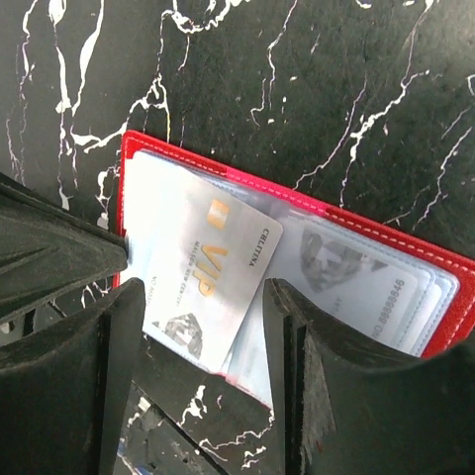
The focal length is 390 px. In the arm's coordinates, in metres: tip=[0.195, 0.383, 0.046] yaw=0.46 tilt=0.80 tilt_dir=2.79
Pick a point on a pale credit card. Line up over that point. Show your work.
Pale credit card: pixel (214, 246)
Where the gripper would land: (230, 268)
Offset right in the picture ≈ -0.008 m
Offset up in the picture ≈ 0.008 m
Picture right, in the arm's axes = (cos(yaw), sin(yaw)) = (cos(0.46), sin(0.46)) = (0.896, 0.444)
Picture up, in the arm's axes = (-sin(yaw), cos(yaw)) = (-0.444, 0.896)
Move = offset right · picture right + offset up · picture up = -0.008 · (0.896, 0.444) + 0.008 · (-0.444, 0.896) = (-0.011, 0.004) m
Target = tip + move = (0.195, 0.383) + (-0.011, 0.004) = (0.184, 0.387) m
Length of the move = √((-0.011)² + 0.004²) = 0.012 m
Lined up to begin with (within 0.02 m)? 0.012 < 0.02, so yes
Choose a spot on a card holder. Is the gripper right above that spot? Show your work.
Card holder: pixel (457, 284)
Where the gripper would land: (230, 268)
Offset right in the picture ≈ 0.081 m
Offset up in the picture ≈ 0.012 m (as if seen from straight overhead; perspective puts the point's pixel below the landing spot)
Picture right, in the arm's axes = (cos(yaw), sin(yaw)) = (cos(0.46), sin(0.46)) = (0.896, 0.444)
Picture up, in the arm's axes = (-sin(yaw), cos(yaw)) = (-0.444, 0.896)
Move = offset right · picture right + offset up · picture up = 0.081 · (0.896, 0.444) + 0.012 · (-0.444, 0.896) = (0.067, 0.047) m
Target = tip + move = (0.195, 0.383) + (0.067, 0.047) = (0.262, 0.430) m
Length of the move = √(0.067² + 0.047²) = 0.082 m
Lined up (within 0.02 m)? 0.082 ≥ 0.02, so no
